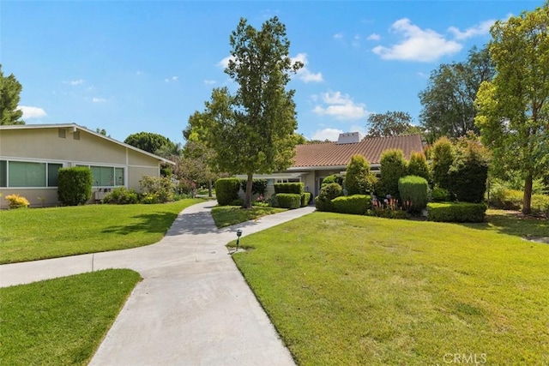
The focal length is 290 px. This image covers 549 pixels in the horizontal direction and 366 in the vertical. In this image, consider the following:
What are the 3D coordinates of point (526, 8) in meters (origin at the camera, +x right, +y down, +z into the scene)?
(11.56, -8.03, 13.31)

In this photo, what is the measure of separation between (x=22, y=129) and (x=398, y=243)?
60.7ft

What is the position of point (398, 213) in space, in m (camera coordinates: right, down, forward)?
(5.95, 1.44, 13.91)

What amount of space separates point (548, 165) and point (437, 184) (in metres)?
4.31

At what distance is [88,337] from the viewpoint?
327 cm

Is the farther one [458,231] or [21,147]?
[21,147]

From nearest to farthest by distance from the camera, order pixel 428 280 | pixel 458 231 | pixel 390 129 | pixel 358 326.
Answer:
pixel 358 326
pixel 428 280
pixel 458 231
pixel 390 129

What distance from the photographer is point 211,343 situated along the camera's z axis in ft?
10.6

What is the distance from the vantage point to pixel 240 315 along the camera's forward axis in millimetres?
3895

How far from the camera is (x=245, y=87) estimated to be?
16.4 metres

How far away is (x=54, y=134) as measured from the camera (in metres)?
16.5

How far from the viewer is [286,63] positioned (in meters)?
16.4

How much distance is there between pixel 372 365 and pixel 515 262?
5.35m

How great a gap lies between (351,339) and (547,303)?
3147 mm

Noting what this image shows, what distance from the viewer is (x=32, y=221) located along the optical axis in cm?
1023

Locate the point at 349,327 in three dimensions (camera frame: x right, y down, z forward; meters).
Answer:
(0.89, 1.72, 3.45)

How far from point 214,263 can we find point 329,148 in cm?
2126

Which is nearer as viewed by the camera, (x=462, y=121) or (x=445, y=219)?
(x=445, y=219)

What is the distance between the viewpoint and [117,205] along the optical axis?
670 inches

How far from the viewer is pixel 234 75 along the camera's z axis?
1672cm

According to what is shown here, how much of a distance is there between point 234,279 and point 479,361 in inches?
144

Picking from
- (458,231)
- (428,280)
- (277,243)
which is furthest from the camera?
(458,231)

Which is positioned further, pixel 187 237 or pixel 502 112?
pixel 502 112
